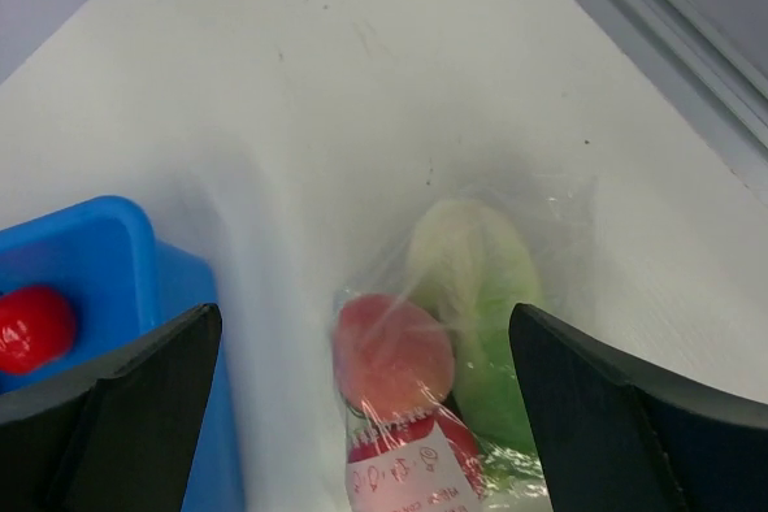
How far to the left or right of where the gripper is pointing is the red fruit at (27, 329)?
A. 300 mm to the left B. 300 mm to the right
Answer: A. 300 mm to the left
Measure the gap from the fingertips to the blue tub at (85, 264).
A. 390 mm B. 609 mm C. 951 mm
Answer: A. 390 mm
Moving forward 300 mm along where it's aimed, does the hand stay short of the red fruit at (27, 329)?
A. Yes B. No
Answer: B. No
